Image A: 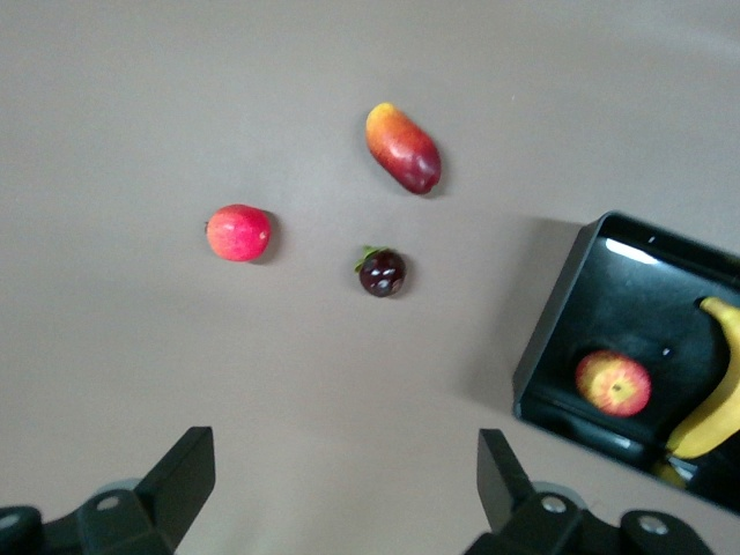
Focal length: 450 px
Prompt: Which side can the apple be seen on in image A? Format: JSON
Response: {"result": "right"}

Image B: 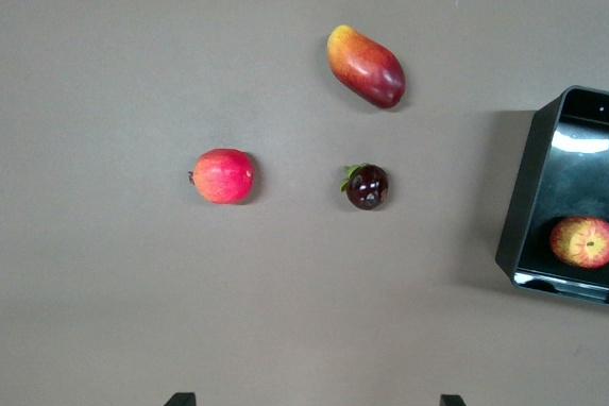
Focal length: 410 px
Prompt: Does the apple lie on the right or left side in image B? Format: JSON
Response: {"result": "right"}

